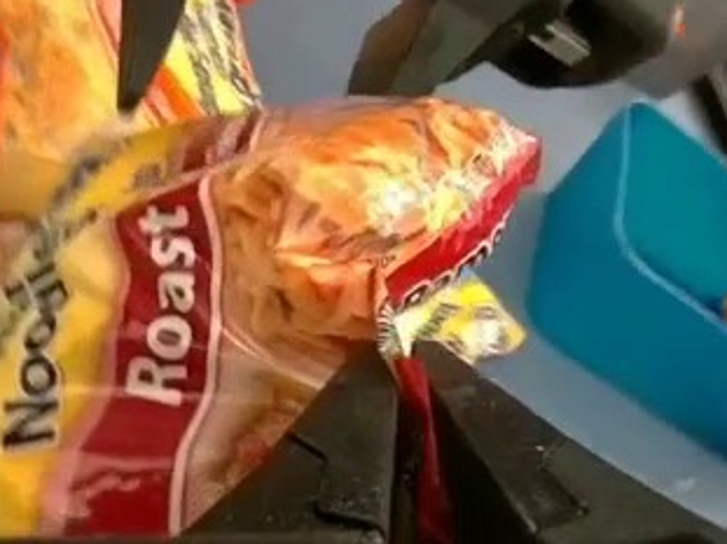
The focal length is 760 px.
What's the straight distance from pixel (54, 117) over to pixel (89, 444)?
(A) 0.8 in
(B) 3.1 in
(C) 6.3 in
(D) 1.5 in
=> (C)
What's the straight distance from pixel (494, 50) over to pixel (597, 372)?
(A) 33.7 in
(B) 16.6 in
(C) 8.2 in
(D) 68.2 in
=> (C)
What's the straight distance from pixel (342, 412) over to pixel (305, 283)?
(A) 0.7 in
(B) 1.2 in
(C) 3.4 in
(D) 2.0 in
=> (B)
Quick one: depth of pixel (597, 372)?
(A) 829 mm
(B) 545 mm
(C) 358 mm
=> (C)
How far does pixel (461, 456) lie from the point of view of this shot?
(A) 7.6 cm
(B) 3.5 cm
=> (A)
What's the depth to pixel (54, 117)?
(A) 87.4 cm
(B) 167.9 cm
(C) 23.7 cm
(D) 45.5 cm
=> (C)
